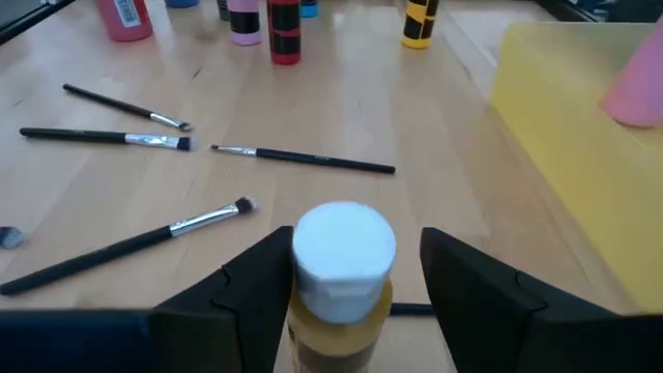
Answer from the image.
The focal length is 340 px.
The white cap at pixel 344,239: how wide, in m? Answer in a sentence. The real width of the white cap at pixel 344,239 is roughly 0.024 m.
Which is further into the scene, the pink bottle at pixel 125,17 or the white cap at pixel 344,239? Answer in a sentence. Of the pink bottle at pixel 125,17 and the white cap at pixel 344,239, the one sitting further away is the pink bottle.
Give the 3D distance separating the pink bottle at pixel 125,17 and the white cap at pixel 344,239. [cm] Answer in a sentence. The segment joining the pink bottle at pixel 125,17 and the white cap at pixel 344,239 has a length of 41.5 cm.
